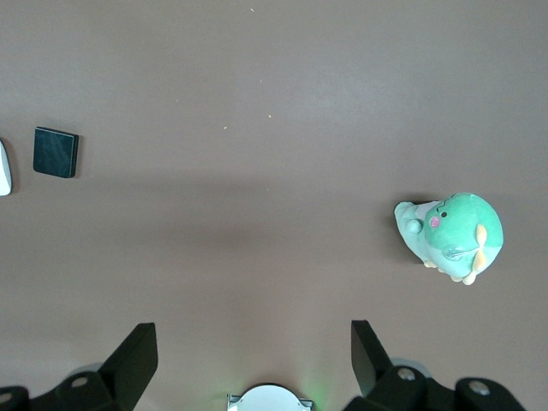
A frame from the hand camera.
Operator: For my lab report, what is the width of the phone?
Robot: about 7.9 centimetres
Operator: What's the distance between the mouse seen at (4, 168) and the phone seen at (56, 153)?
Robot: about 10.6 centimetres
